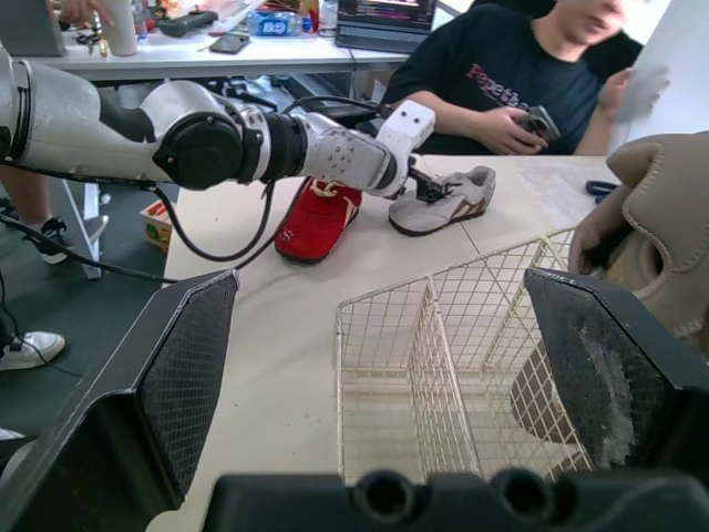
<question>Locate a person with one point.</question>
<answer>(522, 82)</answer>
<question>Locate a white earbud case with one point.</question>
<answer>not in this picture</answer>
